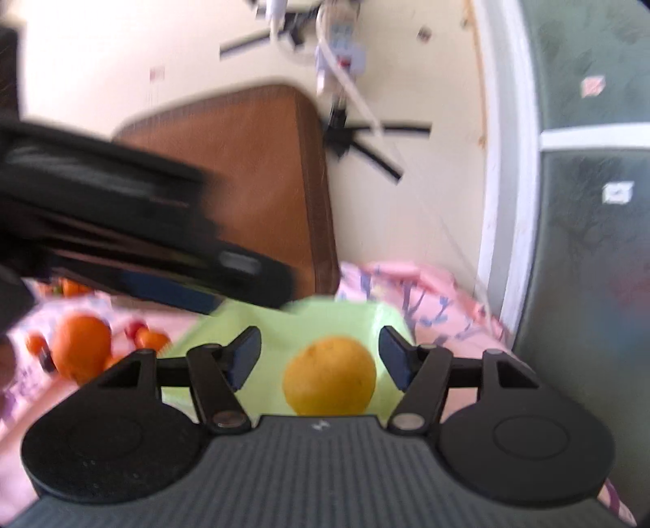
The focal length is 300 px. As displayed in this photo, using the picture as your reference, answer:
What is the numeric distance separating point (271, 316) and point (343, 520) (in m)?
0.266

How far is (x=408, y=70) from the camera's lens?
389 mm

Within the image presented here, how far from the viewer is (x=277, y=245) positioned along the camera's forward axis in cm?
43.5

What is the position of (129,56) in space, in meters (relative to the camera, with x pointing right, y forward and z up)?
(-0.347, 0.375, 0.376)

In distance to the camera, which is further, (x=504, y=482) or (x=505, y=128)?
(x=505, y=128)

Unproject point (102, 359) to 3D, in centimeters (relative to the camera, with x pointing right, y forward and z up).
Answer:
(-18.9, 20.5, -8.6)

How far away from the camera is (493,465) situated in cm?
3.8

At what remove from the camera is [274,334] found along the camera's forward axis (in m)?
0.292

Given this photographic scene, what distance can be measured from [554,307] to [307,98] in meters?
0.436

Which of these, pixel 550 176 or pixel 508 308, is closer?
pixel 550 176

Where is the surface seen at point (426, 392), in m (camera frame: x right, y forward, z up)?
(0.027, 0.067, -0.033)

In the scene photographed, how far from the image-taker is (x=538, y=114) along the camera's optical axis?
279mm

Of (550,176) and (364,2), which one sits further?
(364,2)

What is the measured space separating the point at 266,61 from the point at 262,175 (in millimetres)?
187

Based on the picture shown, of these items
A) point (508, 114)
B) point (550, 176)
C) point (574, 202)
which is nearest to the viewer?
point (574, 202)

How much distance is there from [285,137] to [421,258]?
27.6 centimetres

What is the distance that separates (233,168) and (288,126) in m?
0.101

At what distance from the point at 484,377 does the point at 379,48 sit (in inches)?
18.93

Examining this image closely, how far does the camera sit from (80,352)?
18.5cm

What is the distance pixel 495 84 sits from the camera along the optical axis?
0.348 meters

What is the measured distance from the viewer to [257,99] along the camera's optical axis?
15.34 inches

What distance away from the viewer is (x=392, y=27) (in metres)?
0.369

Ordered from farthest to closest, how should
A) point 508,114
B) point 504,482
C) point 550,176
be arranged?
point 508,114, point 550,176, point 504,482
